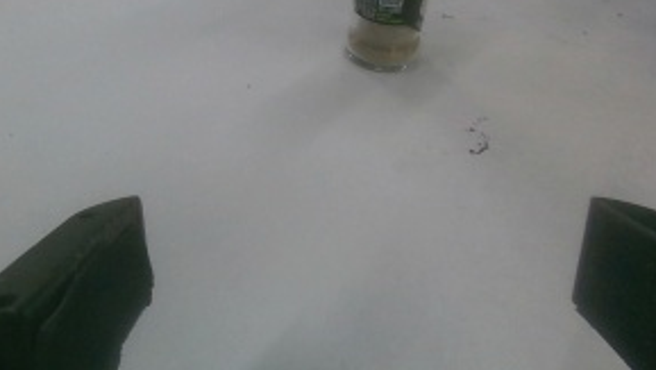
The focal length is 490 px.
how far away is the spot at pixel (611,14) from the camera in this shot It's roughly 0.340m from the lens.
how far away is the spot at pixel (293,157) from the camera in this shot It's roughly 0.211m from the lens.
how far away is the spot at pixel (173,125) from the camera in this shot It's roughly 0.218m from the lens.
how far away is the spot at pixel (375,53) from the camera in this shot It's roughly 0.256m from the lens.
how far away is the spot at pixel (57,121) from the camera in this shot It's roughly 0.214m from the lens.
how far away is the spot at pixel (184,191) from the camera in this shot It's roughly 0.191m from the lens.
